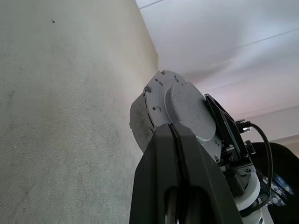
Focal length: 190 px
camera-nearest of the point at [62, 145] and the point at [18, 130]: the point at [18, 130]
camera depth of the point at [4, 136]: 4.4 inches
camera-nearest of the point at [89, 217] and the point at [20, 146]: the point at [20, 146]
